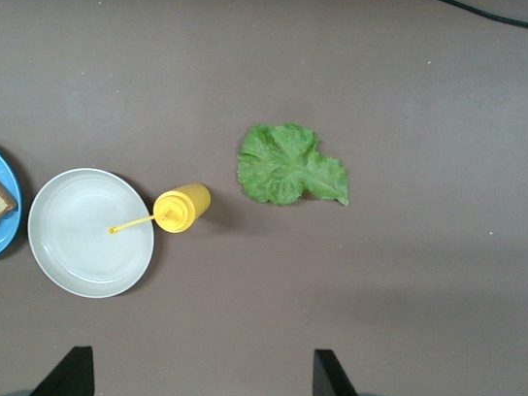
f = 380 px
<question>dist the white plate seen at (94, 263) to the leaf seen at (281, 165)?</question>
<answer>~324 millimeters</answer>
<question>Estimate the leaf's real width, not how big it looks in the image.</question>
<answer>~142 millimeters</answer>
<question>Grasp planning: width of the white plate seen at (94, 263)?</question>
<answer>~193 millimeters</answer>
<question>What depth does the camera see the leaf at?</question>
<answer>~523 millimeters</answer>
